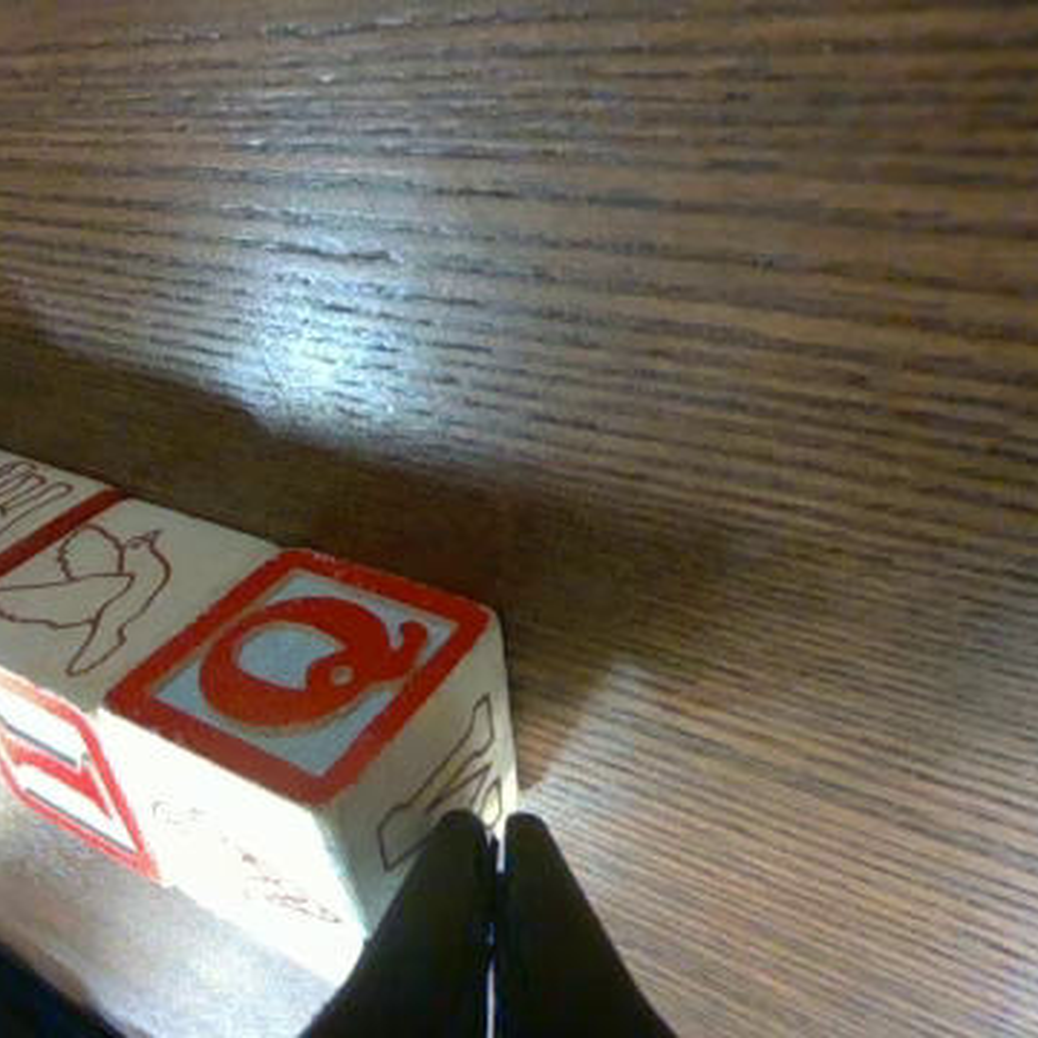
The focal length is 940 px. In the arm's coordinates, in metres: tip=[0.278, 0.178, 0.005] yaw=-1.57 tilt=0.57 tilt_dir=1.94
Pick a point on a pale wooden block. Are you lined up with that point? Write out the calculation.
Pale wooden block: at (307, 725)
Going straight down, the gripper lands at: (558, 756)
Gap right in the image ≈ -0.016 m
Gap up in the image ≈ 0.018 m
Image right, in the arm's axes = (cos(yaw), sin(yaw)) = (cos(-1.57), sin(-1.57)) = (0.001, -1.000)
Image up, in the arm's axes = (-sin(yaw), cos(yaw)) = (1.000, 0.001)
Move = gap right * image right + gap up * image up = -0.016 * (0.001, -1.000) + 0.018 * (1.000, 0.001) = (0.018, 0.016) m
Goal = tip + move = (0.278, 0.178) + (0.018, 0.016) = (0.296, 0.194) m
Length of the move = sqrt(0.018^2 + 0.016^2) = 0.024 m
Lined up (within 0.02 m)? 0.024 >= 0.02, so no
